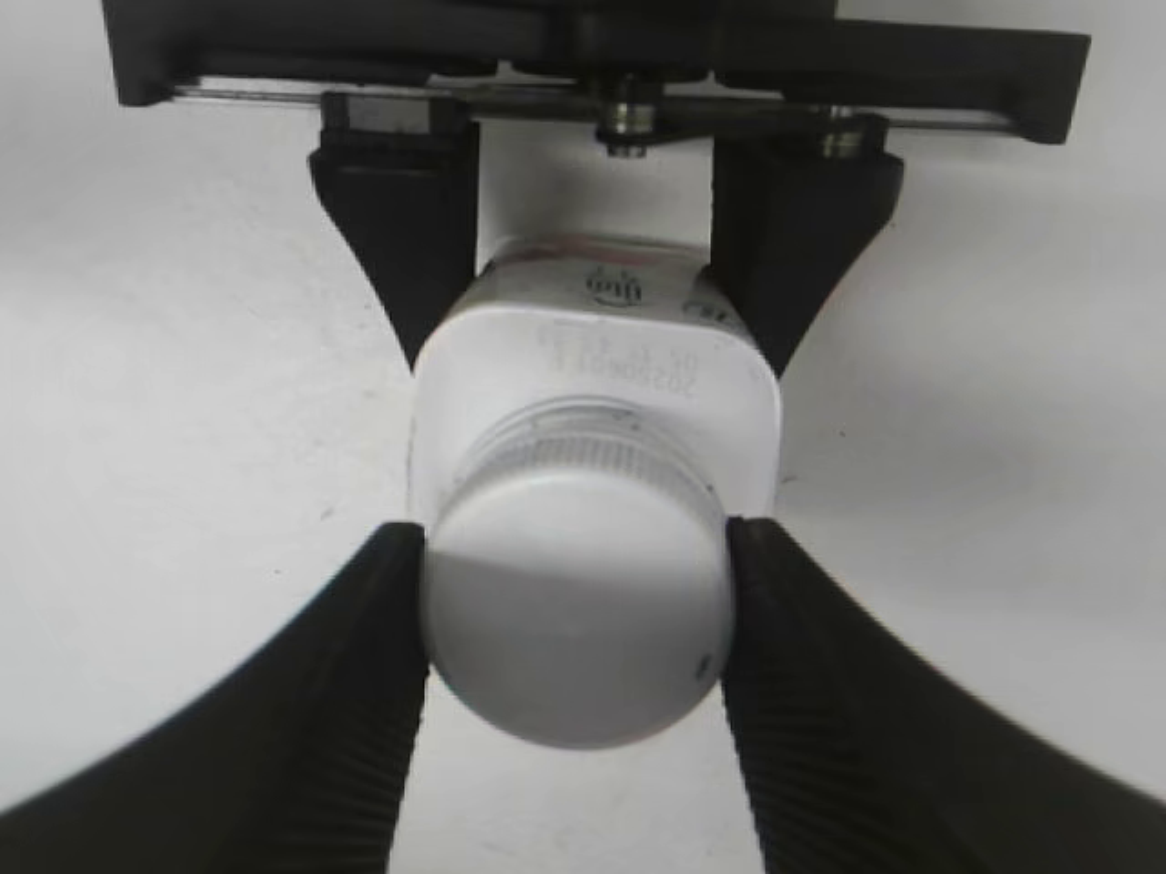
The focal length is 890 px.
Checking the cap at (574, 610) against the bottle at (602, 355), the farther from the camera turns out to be the bottle.
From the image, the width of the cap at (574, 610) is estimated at 3.7 centimeters.
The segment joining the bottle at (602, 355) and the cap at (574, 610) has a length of 4.1 centimeters.
